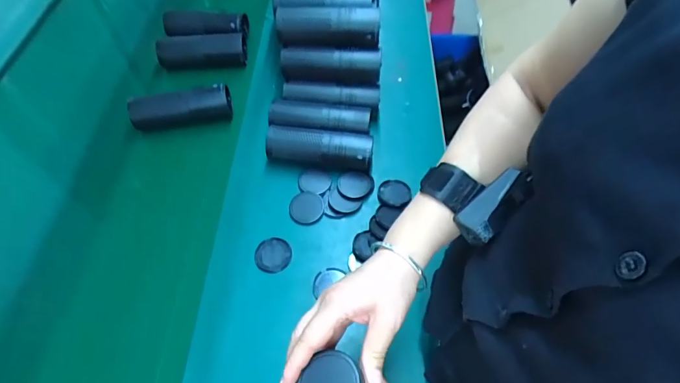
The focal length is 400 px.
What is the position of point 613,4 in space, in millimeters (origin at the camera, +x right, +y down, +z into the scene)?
(206, -141, 303)

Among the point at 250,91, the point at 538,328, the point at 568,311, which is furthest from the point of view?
the point at 250,91

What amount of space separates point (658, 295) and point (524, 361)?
0.326 feet

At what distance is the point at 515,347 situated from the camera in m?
0.244

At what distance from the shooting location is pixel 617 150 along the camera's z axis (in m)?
0.183

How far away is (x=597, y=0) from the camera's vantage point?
0.999 feet

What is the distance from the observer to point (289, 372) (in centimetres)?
31.9

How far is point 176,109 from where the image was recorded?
0.676 m

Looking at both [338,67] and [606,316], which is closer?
[606,316]

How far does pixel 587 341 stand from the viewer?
0.182 m

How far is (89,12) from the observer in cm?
110.4

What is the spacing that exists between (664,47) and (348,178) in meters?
0.456

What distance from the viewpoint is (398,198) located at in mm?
593

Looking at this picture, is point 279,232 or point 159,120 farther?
point 159,120

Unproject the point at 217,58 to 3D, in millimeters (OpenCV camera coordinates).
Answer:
(-238, -259, 780)

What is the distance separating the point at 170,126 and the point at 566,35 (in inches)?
24.09

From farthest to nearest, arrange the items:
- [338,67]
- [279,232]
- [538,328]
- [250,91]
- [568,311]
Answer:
[250,91] → [338,67] → [279,232] → [538,328] → [568,311]

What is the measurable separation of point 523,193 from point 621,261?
0.561 ft

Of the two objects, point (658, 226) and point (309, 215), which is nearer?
point (658, 226)

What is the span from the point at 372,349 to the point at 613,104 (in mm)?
243

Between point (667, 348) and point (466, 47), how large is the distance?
4.922 feet

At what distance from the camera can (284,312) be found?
1.708 ft

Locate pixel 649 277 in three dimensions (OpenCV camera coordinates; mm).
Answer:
(124, 35, 161)
